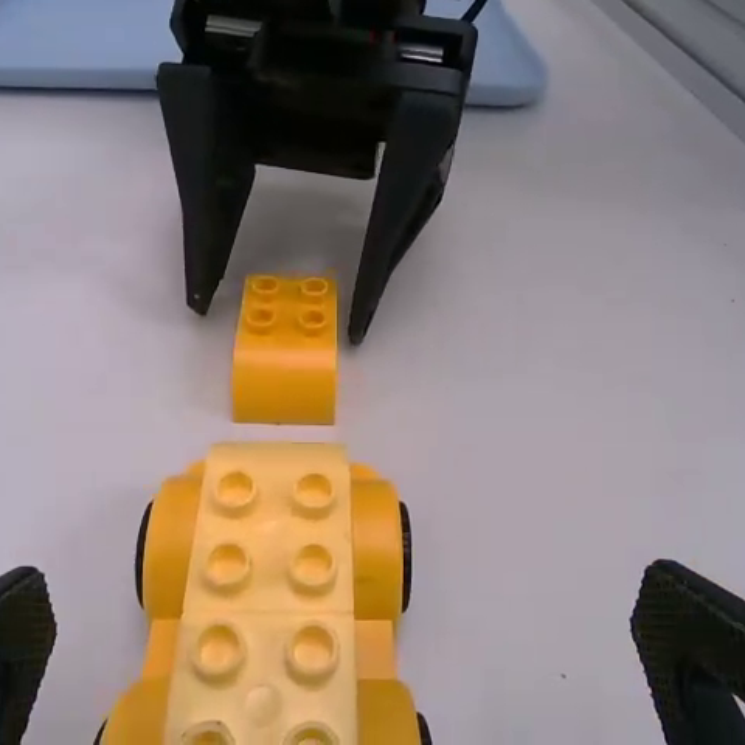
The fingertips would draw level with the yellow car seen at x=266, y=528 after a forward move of 28 millimetres.
